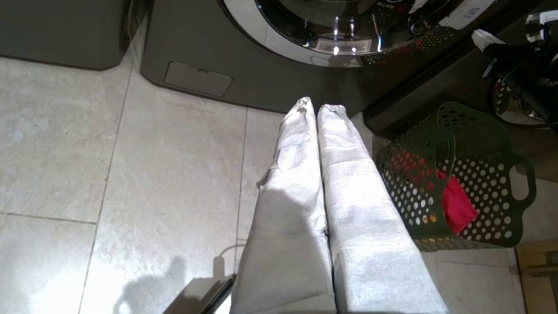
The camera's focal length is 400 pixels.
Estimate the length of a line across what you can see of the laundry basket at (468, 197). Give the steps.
Physical size ~ 38.6 cm
Edge pixels: (415, 125), (505, 247)
Apparent size = sqrt((505 - 415)**2 + (247 - 125)**2) = 152 px
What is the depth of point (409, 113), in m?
1.188
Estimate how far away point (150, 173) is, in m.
1.009
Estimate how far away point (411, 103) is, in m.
1.149
